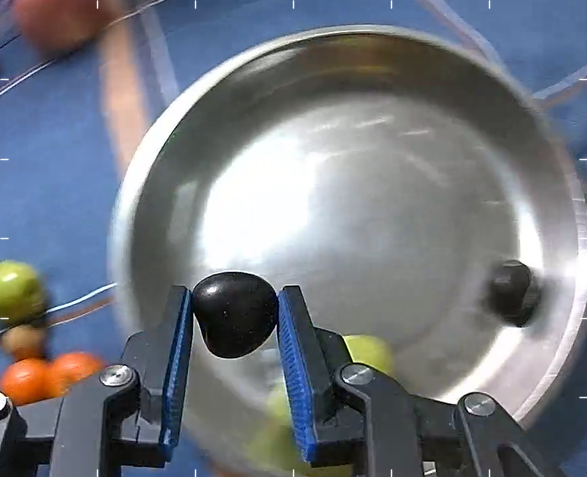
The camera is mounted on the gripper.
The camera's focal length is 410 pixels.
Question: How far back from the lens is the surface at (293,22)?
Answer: 0.255 metres.

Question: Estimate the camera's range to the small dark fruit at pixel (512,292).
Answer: 0.170 metres.

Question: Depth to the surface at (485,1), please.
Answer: 0.241 metres.

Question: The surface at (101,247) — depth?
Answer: 0.221 metres.

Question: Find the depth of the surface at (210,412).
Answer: 0.168 metres.

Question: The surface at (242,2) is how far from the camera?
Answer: 0.270 metres.

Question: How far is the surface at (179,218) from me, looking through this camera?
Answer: 0.214 metres.

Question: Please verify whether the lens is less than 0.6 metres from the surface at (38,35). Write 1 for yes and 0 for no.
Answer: 1

